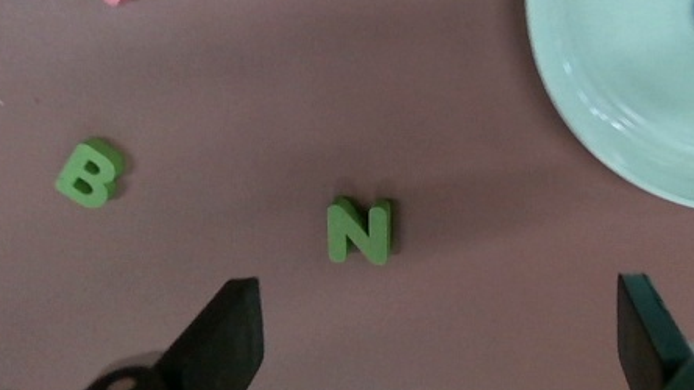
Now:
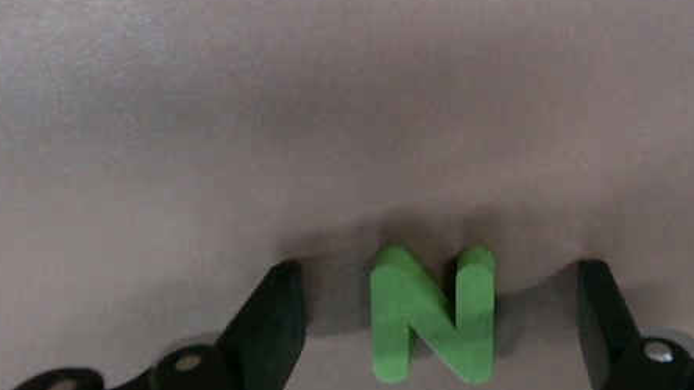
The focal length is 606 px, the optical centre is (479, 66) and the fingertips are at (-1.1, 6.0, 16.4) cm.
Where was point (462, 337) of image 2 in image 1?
[372, 242]
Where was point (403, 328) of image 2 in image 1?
[343, 236]
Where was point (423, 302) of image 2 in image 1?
[353, 224]
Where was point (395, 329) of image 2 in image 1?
[339, 236]
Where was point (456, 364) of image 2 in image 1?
[369, 255]
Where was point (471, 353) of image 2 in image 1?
[376, 250]
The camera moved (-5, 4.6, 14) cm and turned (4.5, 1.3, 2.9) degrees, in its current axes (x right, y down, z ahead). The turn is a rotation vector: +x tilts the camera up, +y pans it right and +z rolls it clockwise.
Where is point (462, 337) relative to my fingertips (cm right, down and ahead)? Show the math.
Same point in image 1: (372, 242)
Lens distortion: small
Corrected for the turn = (372, 242) rotated by (-4.5, -1.3, -2.9) degrees = (365, 302)
Disparity in x = 365 - 462 = -97 px
Pixels from centre = 365 - 479 = -114 px
Depth = (focal length · move right - pixels from centre · move ahead) / disparity = (606 · (-5) - (-114) · 14) / (-97) = (-3030 - (-1596)) / (-97) = -1434 / (-97) = 14.8 cm
Right of the camera = (x - centre x) · depth / focal length = (462 - 479) · 14.8 / 606 = -0.4 cm
Down from the camera = (y - centre y) · depth / focal length = (337 - 66) · 14.8 / 606 = 6.6 cm
From the fingertips = (right, down, depth) - fingertips = (-0.4, 6.6, 14.8) - (-1.1, 6.0, 16.4) = (0.7, 0.6, -1.6) cm
If I closed now, would that point be between the fingertips? yes
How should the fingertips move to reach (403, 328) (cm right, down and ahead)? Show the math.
Same point in image 1: (343, 236)
Lens distortion: small
Corrected for the turn = (343, 236) rotated by (-4.5, -1.3, -2.9) degrees = (335, 297)
Disparity in x = 335 - 403 = -68 px
Pixels from centre = 335 - 479 = -144 px
Depth = (focal length · move right - pixels from centre · move ahead) / disparity = (606 · (-5) - (-144) · 14) / (-68) = (-3030 - (-2016)) / (-68) = -1014 / (-68) = 14.9 cm
Right of the camera = (x - centre x) · depth / focal length = (403 - 479) · 14.9 / 606 = -1.9 cm
Down from the camera = (y - centre y) · depth / focal length = (328 - 66) · 14.9 / 606 = 6.4 cm
From the fingertips = (right, down, depth) - fingertips = (-1.9, 6.4, 14.9) - (-1.1, 6.0, 16.4) = (-0.8, 0.4, -1.5) cm
If I closed now, would that point be between the fingertips? yes
